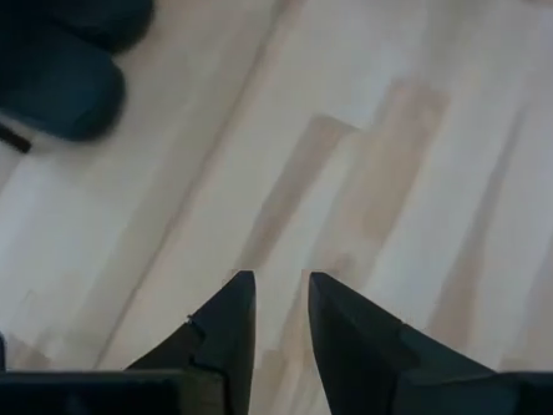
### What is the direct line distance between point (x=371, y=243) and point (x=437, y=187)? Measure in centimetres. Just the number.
6.0

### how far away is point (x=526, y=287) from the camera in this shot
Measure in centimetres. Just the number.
26.5

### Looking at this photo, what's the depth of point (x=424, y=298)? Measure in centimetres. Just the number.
26.7

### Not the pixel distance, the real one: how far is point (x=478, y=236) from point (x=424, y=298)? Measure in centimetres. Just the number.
5.5

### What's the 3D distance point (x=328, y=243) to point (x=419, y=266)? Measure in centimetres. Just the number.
6.0

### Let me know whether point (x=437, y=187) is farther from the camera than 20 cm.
yes

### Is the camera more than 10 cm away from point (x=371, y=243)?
yes

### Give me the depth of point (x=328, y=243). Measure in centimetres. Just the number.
27.8

